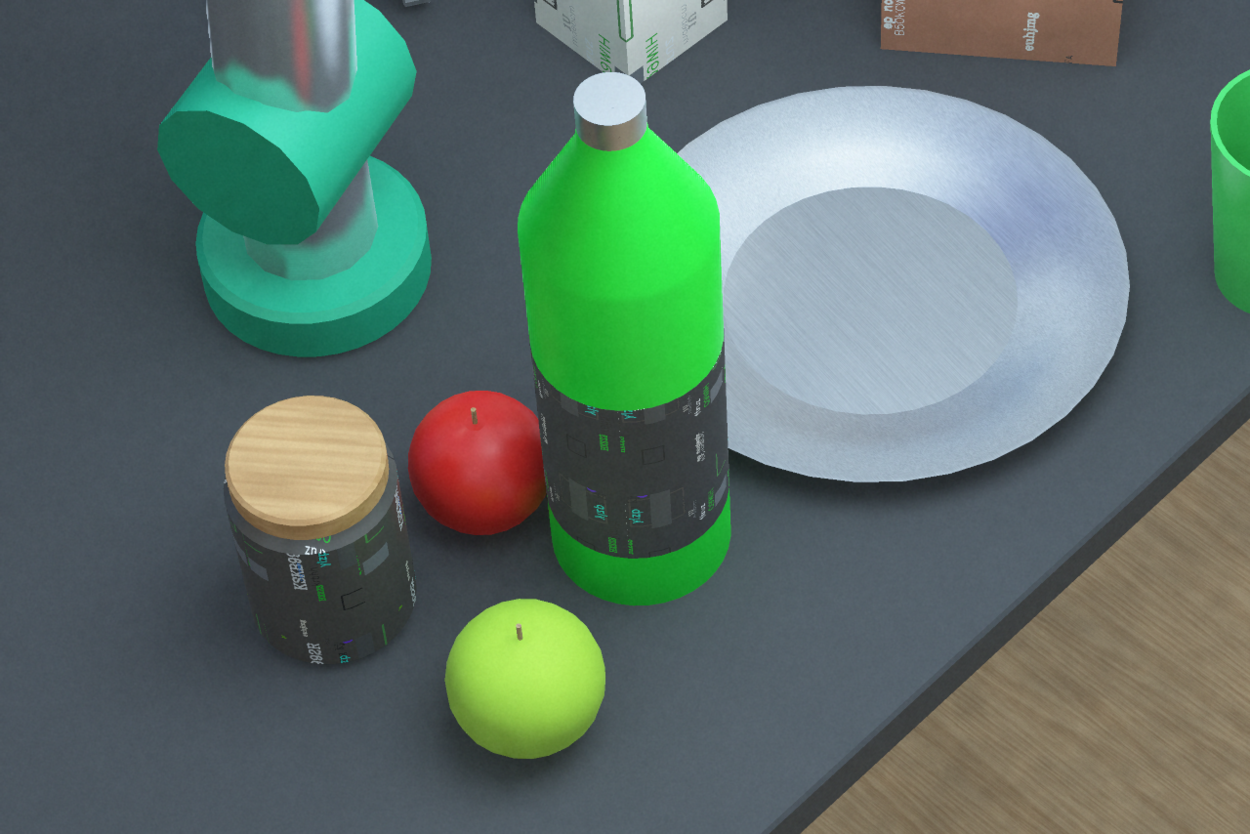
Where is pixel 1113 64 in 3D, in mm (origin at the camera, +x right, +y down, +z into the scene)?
(265, -191, 1783)

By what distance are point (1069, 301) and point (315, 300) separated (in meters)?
0.38

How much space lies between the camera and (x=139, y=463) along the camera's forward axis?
5.421 feet

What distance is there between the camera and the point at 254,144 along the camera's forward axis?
5.145 feet

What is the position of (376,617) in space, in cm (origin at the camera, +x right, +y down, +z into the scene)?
(-11.7, 9.5, 155.1)

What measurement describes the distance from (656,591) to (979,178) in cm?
30.8

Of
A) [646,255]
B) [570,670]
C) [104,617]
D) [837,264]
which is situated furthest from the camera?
[837,264]

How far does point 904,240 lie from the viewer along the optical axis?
1712 millimetres

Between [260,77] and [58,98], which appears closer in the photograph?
[260,77]

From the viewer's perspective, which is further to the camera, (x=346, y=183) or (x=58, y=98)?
(x=58, y=98)

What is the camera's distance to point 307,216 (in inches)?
62.77

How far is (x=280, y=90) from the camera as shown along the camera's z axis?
1559mm

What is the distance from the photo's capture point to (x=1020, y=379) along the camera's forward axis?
1646mm

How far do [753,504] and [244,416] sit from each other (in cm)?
26.4

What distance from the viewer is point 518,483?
157.4cm

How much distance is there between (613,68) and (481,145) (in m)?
0.09

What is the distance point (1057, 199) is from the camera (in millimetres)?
1708

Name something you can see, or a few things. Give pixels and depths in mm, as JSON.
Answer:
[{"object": "jar", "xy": [319, 529], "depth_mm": 1486}, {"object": "plate", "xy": [903, 281], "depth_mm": 1695}]
